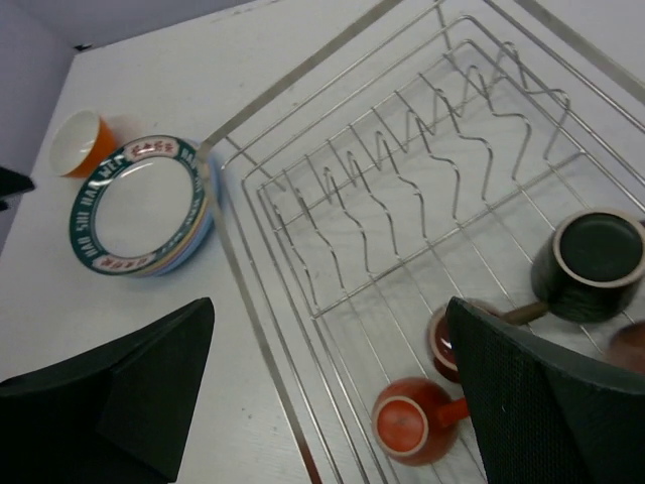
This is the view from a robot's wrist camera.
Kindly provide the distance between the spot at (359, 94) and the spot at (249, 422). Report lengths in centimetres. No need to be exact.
about 38 cm
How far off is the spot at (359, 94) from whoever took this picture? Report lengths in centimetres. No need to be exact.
about 47 cm
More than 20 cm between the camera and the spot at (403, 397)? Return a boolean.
true
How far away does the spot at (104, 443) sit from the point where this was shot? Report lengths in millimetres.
about 78 mm
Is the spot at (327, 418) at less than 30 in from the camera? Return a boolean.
true
